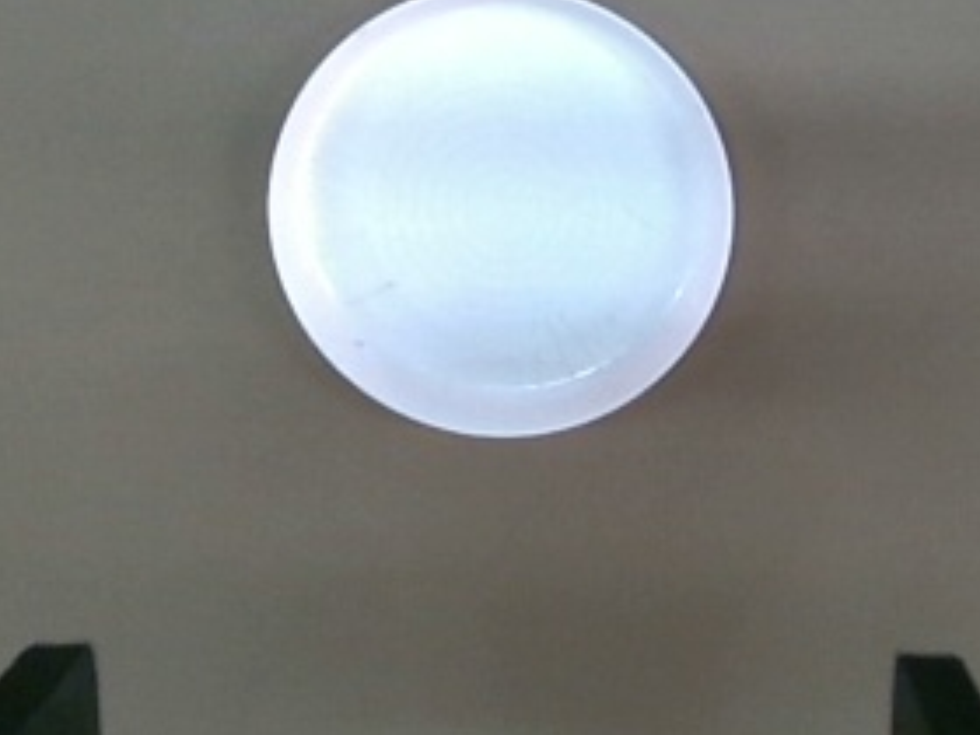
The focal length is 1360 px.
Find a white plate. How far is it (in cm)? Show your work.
Position in the image: (498, 180)
Edge pixels: (271, 210), (729, 210)
Apparent span = 729 - 271 = 458 px
Actual span ≈ 18.4 cm
Depth = focal length × actual span / apparent span = 1360 × 18.4 / 458 = 54.6 cm
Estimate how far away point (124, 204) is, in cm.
55.9
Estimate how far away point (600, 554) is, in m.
0.588
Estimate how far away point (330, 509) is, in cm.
58.5
